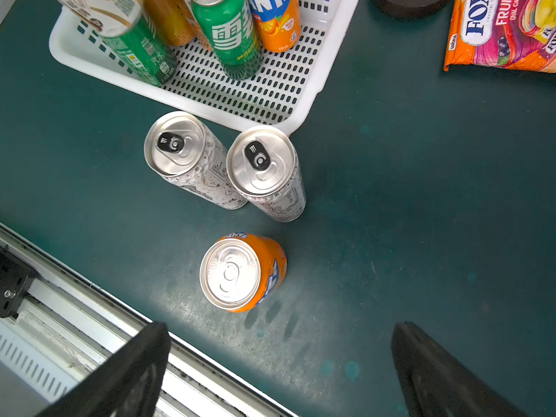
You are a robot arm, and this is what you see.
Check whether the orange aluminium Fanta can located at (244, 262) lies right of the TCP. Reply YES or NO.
NO

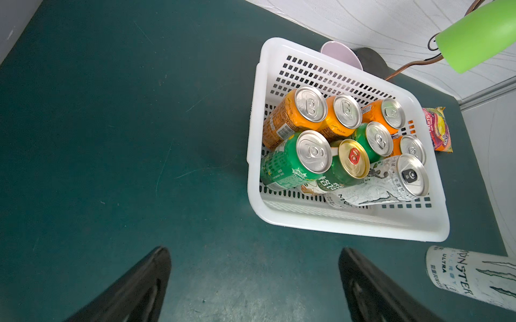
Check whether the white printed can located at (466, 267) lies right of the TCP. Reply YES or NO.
YES

